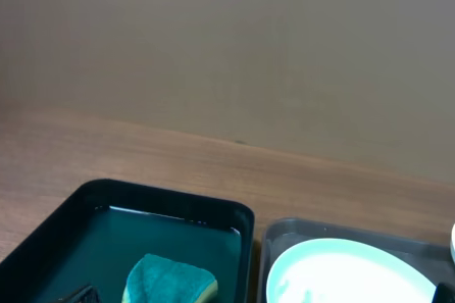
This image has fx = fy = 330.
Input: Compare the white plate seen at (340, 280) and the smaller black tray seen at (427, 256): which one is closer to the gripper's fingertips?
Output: the white plate
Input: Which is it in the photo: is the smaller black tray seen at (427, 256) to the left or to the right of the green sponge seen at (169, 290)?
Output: right
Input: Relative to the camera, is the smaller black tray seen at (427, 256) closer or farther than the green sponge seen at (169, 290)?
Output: farther
